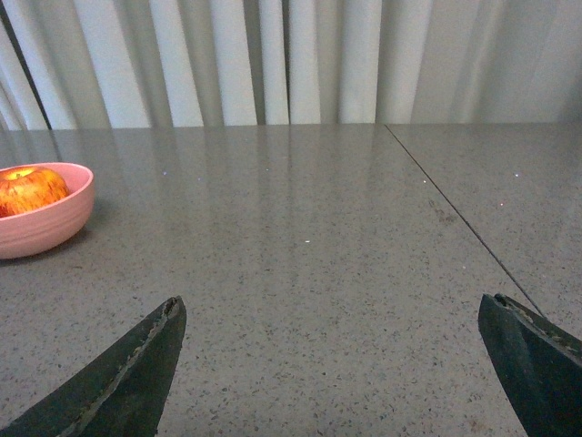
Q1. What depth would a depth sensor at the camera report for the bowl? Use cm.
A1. 29.9 centimeters

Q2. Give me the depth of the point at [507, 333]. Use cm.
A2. 8.8 centimeters

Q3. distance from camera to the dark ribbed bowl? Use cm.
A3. dark ribbed bowl not visible

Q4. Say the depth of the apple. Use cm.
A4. 32.2 centimeters

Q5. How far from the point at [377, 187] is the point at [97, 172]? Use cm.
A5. 38.3 centimeters

